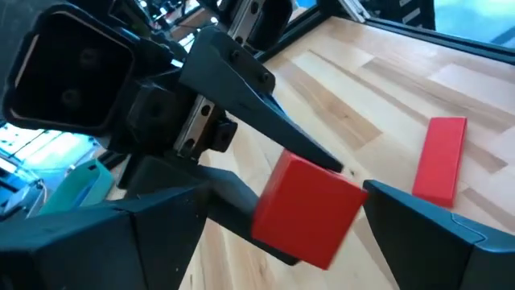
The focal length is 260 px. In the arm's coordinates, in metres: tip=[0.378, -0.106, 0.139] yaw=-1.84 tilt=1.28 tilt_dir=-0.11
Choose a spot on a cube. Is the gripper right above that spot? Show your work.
Cube: pixel (310, 210)
Spot straight below the gripper: (284, 193)
Offset right in the picture ≈ 0.011 m
Offset up in the picture ≈ -0.019 m
Picture right, in the arm's axes = (cos(yaw), sin(yaw)) = (cos(-1.84), sin(-1.84)) = (-0.266, -0.964)
Picture up, in the arm's axes = (-sin(yaw), cos(yaw)) = (0.964, -0.266)
Move = offset right * picture right + offset up * picture up = 0.011 * (-0.266, -0.964) + (-0.019) * (0.964, -0.266) = (-0.021, -0.006) m
New position = tip + move = (0.378, -0.106) + (-0.021, -0.006) = (0.357, -0.112) m
Length of the move = sqrt((-0.021)^2 + (-0.006)^2) = 0.022 m
Lined up (within 0.02 m)? 0.022 >= 0.02, so no
